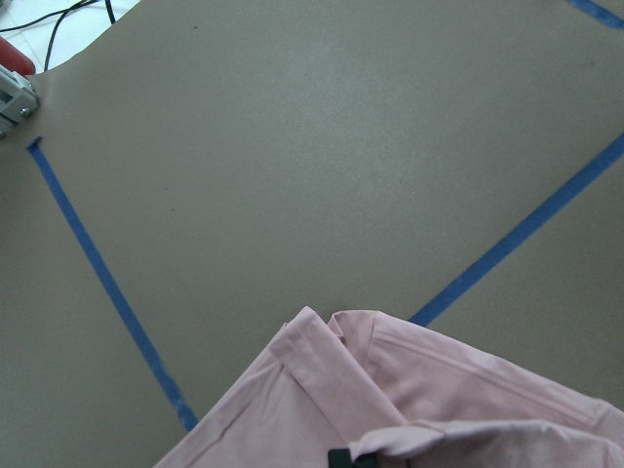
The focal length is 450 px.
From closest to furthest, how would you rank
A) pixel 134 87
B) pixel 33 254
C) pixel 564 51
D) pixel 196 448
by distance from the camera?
pixel 196 448, pixel 564 51, pixel 33 254, pixel 134 87

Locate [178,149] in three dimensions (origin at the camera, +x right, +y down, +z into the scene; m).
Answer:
(-0.111, -0.068, 0.372)

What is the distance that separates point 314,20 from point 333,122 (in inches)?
4.04

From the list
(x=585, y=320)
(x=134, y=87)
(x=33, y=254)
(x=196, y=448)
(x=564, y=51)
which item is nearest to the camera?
(x=585, y=320)

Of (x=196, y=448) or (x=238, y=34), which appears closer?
(x=196, y=448)

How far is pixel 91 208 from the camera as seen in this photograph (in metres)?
0.377

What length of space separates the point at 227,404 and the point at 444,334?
14.6cm

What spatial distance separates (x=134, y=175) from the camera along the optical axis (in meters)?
0.376

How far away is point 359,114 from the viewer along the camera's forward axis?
13.31 inches

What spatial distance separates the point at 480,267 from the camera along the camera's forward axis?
11.07 inches

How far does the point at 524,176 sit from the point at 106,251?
312 mm

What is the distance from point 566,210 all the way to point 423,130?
0.107m

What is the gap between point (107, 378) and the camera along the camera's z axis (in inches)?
12.74

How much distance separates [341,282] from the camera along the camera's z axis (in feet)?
0.984

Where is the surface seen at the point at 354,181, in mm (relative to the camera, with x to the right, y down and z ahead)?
(29, -36, 321)

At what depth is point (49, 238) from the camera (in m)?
0.379

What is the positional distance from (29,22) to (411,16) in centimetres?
58.3

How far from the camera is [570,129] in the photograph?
0.294 metres

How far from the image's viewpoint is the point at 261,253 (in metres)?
0.322

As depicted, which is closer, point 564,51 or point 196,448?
point 196,448

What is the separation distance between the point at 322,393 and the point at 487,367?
10.0 centimetres

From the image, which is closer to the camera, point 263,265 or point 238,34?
point 263,265

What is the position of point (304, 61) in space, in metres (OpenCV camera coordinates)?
(-0.007, -0.139, 0.368)
